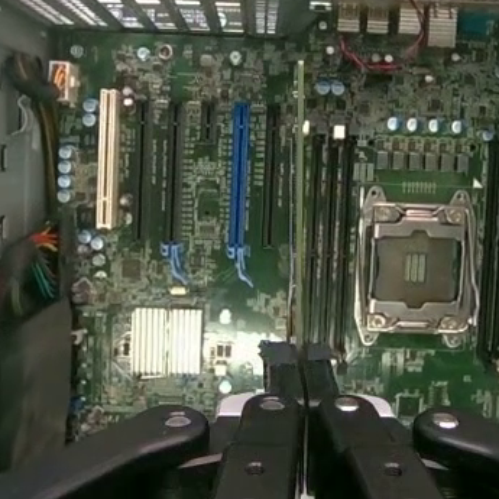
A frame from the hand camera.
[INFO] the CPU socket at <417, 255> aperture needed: 3.1 inches.
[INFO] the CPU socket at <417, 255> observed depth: 14.5 inches.
